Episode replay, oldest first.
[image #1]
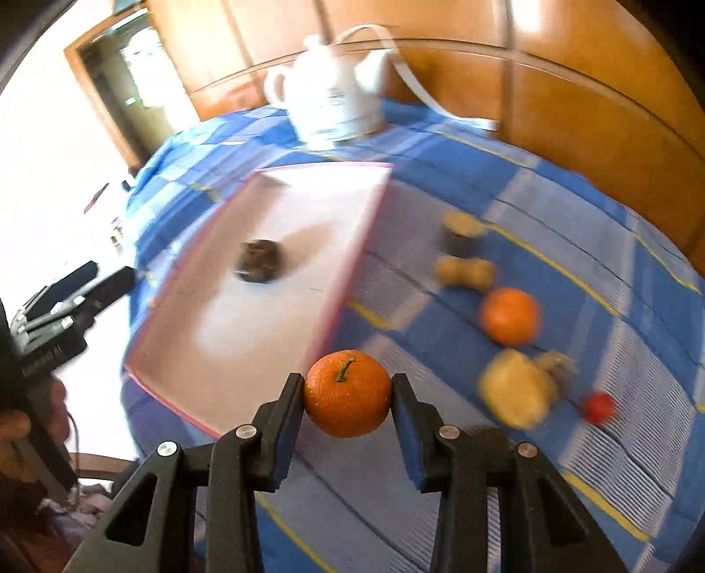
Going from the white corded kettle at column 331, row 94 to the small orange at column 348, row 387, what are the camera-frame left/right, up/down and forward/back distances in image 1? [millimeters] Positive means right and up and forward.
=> [+22, -332, -193]
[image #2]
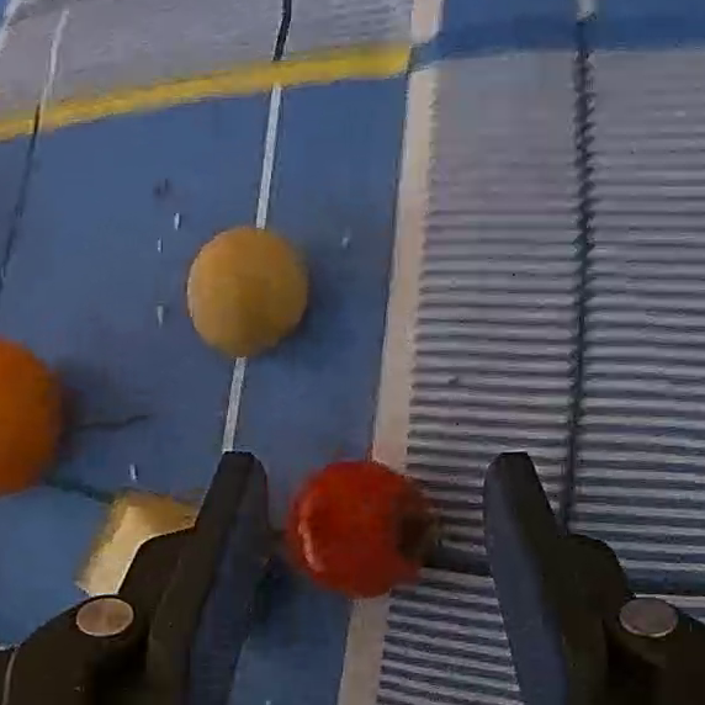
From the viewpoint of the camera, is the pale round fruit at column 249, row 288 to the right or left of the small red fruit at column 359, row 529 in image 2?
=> left
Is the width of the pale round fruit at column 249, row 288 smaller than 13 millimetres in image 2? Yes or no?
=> No
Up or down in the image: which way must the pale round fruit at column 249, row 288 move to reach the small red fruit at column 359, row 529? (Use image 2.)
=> down
